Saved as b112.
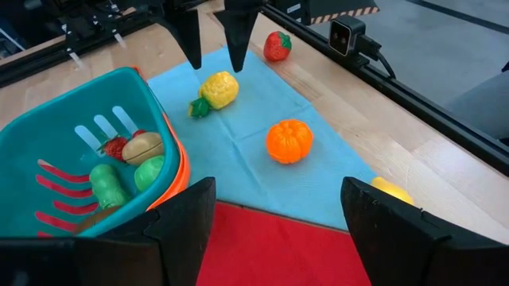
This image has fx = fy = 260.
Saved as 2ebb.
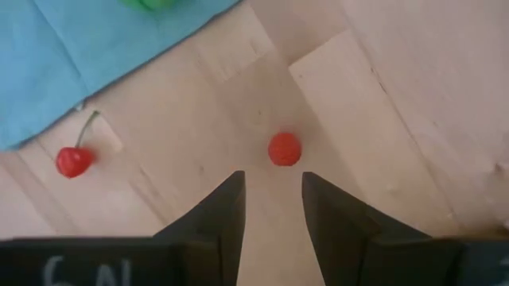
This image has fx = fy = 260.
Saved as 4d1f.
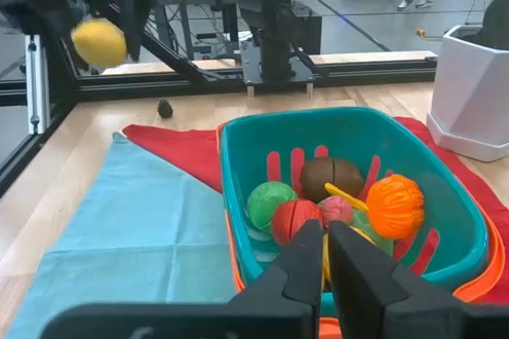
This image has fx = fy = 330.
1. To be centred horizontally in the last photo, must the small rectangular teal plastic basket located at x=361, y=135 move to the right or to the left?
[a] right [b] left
b
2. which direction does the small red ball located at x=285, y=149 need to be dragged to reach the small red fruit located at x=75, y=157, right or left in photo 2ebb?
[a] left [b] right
a
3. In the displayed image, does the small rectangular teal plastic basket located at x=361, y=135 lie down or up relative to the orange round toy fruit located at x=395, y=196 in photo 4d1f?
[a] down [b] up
b
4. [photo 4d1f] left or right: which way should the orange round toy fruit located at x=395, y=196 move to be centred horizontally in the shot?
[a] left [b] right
a
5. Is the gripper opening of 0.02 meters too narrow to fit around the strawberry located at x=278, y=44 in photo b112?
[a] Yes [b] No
a
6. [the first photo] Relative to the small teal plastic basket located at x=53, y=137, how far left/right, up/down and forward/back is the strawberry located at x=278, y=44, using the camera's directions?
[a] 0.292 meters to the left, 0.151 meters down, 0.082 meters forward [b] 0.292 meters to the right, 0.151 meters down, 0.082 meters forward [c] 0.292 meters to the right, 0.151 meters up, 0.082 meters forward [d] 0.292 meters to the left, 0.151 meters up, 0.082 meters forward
c
